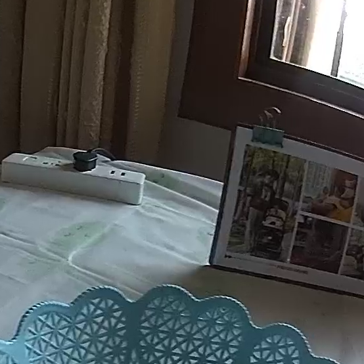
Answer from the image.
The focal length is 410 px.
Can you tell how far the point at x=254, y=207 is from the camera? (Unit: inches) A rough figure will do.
Maybe 16 inches.
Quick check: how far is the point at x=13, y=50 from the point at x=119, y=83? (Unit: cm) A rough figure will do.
23 centimeters
